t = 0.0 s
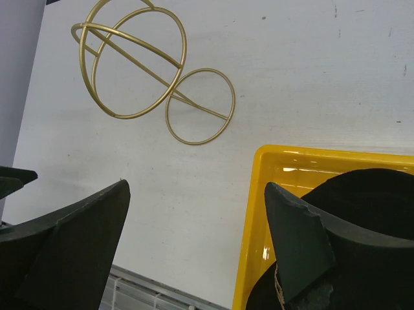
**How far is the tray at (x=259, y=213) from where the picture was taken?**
~34.7 cm

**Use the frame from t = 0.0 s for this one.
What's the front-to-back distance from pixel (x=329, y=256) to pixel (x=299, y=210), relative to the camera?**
~2.6 cm

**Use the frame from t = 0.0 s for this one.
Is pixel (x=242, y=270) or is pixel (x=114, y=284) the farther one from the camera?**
pixel (x=114, y=284)

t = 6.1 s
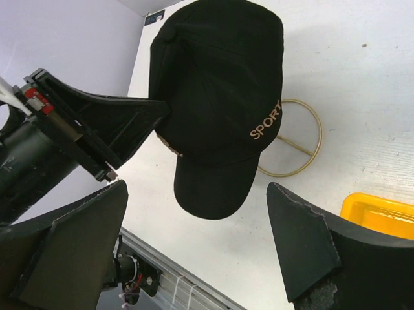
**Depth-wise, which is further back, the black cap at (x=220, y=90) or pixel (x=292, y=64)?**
pixel (x=292, y=64)

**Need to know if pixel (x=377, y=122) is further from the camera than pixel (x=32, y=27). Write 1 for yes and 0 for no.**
0

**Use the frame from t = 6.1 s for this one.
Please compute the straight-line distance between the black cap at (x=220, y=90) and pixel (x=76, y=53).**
~72.8 cm

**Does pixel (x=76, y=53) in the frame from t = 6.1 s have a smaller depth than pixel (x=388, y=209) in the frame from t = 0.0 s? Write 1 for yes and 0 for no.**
0

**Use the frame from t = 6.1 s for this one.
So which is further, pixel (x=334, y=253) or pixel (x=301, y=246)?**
pixel (x=301, y=246)

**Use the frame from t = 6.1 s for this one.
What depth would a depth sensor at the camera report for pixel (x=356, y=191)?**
~37.3 cm

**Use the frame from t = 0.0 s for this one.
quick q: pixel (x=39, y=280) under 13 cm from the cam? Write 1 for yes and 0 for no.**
1

